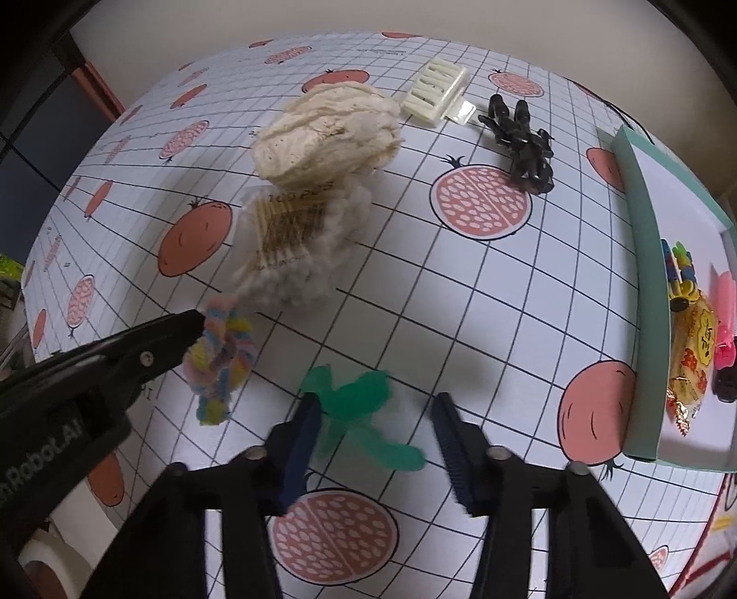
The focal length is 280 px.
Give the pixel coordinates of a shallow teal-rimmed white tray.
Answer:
(645, 258)

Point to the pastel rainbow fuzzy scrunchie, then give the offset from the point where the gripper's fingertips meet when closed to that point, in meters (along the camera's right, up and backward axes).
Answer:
(221,355), offset (-0.063, 0.024, 0.026)

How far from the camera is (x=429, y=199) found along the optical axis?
157mm

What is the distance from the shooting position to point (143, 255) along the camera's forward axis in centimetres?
17.2

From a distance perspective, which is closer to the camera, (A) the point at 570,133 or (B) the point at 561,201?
(B) the point at 561,201

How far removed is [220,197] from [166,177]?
0.108 meters

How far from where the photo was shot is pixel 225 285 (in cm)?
15.4

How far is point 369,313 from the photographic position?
0.463 feet

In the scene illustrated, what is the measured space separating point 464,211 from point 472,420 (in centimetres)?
11.6

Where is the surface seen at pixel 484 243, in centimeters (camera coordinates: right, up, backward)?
(6.2, 4.6, -14.6)

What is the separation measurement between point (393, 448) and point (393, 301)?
0.071 metres

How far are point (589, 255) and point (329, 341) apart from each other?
16.8cm

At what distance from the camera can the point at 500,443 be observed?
0.118 metres

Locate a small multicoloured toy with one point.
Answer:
[680, 277]

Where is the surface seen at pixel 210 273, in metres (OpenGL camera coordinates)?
(-0.104, 0.033, -0.158)

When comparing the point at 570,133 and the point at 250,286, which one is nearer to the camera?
the point at 250,286

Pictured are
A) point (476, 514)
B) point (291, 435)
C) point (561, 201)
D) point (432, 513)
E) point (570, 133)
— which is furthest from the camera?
point (570, 133)

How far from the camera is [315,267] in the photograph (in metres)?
0.119

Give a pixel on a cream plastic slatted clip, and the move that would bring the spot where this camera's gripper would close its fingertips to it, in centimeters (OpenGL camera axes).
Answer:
[435,90], offset (4.1, 19.4, -0.9)

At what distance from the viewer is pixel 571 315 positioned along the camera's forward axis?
131mm

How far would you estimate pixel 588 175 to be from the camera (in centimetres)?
15.6

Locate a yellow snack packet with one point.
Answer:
(691, 350)
